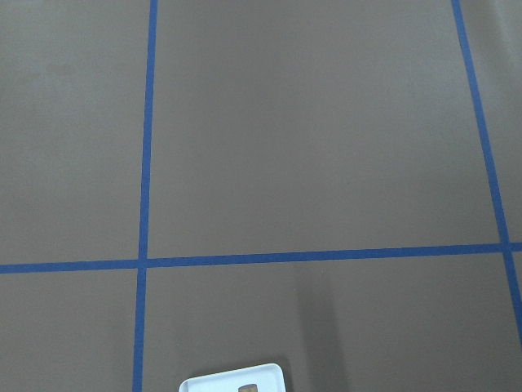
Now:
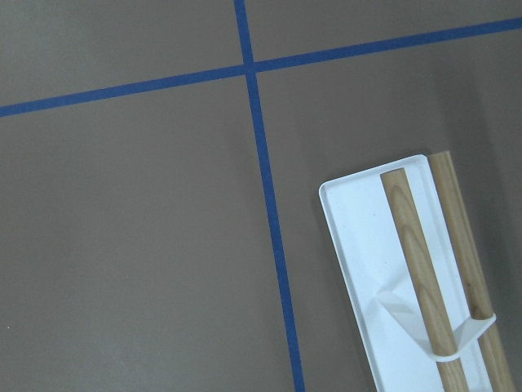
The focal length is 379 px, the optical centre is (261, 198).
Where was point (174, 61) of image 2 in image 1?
[80, 249]
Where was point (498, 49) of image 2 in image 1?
[353, 274]
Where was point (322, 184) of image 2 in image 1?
[185, 381]
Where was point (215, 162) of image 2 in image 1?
[94, 345]
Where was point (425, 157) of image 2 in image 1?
[280, 367]
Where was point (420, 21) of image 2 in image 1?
[289, 243]
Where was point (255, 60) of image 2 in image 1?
[148, 256]
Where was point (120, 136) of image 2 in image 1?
[17, 308]
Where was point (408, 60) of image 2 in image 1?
[276, 274]
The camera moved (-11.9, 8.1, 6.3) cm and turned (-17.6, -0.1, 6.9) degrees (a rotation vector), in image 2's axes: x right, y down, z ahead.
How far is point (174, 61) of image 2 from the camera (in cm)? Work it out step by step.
In image 1: (80, 249)
Lens distortion: small
With the camera's turn undone = (80, 249) rotated by (17.6, 0.1, -6.9) degrees = (82, 153)
Shift in x = 82 - 174 = -92 px
Pixels from centre = 82 - 261 = -179 px
Depth = (focal length * move right - pixels from centre * move ahead) / shift = (379 * (-11.9) - (-179) * 6.3) / (-92) = (-4510.1 - (-1127.7)) / (-92) = -3382.4 / (-92) = 36.8 cm
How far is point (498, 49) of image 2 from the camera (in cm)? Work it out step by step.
In image 1: (353, 274)
Lens distortion: small
With the camera's turn undone = (353, 274) rotated by (17.6, 0.1, -6.9) degrees = (354, 145)
Shift in x = 354 - 498 = -144 px
Pixels from centre = 354 - 261 = 93 px
Depth = (focal length * move right - pixels from centre * move ahead) / shift = (379 * (-11.9) - 93 * 6.3) / (-144) = (-4510.1 - 585.9) / (-144) = -5096 / (-144) = 35.4 cm
